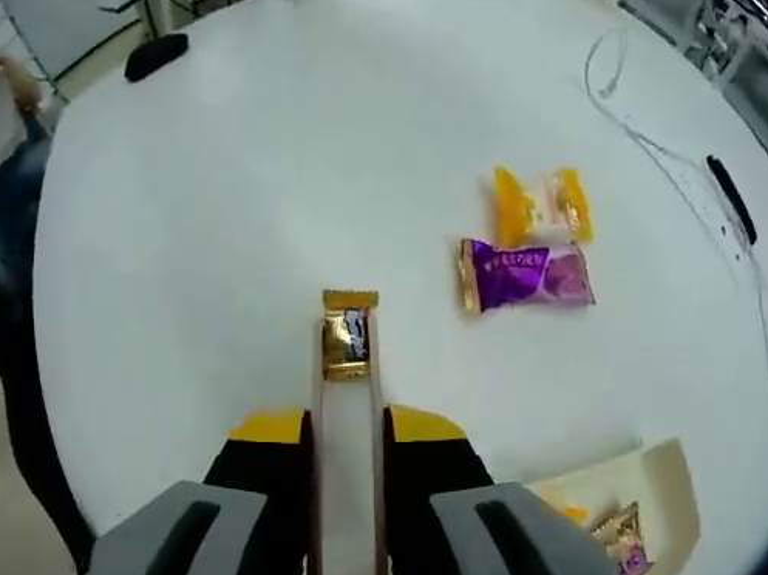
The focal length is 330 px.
Query: How distant is the purple packet @ (530, 274) from the small gold-wrapped snack @ (345, 306)? In millimeters, please. Answer in a sentence.
Result: A string stretched from the small gold-wrapped snack @ (345, 306) to the purple packet @ (530, 274) would measure 98 millimeters.
Query: gripper aperture needed for the small gold-wrapped snack @ (345, 306)? In millimeters, please. Tell me briefly.
Result: Edge to edge, the small gold-wrapped snack @ (345, 306) spans 22 millimeters.
Query: Give me the longest visible dimension of the small gold-wrapped snack @ (345, 306). In millimeters, please. Answer in a sentence.
Result: From one end to the other, the small gold-wrapped snack @ (345, 306) is roughly 42 millimeters.
